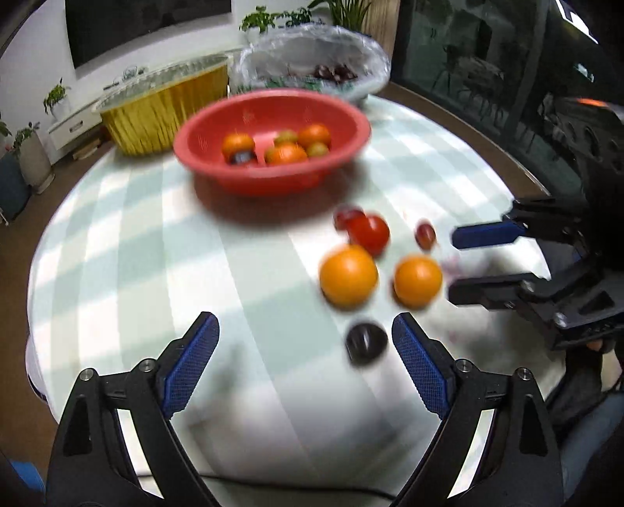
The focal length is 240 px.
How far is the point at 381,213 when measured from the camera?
21.7cm

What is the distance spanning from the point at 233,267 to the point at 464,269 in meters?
0.198

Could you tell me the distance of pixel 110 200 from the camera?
226 mm

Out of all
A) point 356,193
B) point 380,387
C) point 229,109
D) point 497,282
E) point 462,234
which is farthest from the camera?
point 229,109

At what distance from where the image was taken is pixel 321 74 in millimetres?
333

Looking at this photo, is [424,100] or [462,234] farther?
[424,100]

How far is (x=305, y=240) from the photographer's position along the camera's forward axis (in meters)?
0.196

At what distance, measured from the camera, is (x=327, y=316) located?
159mm

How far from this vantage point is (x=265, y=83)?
277mm

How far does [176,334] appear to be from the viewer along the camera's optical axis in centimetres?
14.5

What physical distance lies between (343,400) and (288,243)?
125mm

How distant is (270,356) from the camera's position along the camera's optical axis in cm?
14.2

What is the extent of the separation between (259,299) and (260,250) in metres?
0.042

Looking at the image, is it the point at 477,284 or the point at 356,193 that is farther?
the point at 356,193

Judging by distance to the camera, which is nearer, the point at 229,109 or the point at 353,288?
the point at 353,288

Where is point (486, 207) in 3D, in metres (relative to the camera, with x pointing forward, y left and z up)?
(0.235, -0.229, 0.053)

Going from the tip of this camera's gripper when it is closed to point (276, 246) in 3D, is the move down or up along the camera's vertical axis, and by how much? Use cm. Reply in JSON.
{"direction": "up", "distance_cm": 3.8}

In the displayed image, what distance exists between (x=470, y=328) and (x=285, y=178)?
192 millimetres

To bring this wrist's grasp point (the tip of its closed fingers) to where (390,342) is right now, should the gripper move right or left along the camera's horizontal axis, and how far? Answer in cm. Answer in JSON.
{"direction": "right", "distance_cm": 5.9}

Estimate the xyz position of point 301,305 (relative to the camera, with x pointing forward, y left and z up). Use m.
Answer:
(0.164, 0.002, -0.038)

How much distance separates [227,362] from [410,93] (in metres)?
2.672

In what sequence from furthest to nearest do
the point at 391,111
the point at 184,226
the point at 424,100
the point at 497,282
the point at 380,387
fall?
the point at 424,100, the point at 391,111, the point at 184,226, the point at 380,387, the point at 497,282

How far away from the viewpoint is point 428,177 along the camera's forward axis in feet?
0.848

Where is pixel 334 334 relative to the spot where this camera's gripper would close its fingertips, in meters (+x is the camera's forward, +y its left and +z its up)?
(0.021, -0.020, -0.021)

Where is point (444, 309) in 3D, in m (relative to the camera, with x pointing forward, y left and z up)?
(0.161, -0.109, -0.046)

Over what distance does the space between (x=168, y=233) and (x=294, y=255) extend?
0.119 m

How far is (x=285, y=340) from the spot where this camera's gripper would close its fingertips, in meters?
0.032
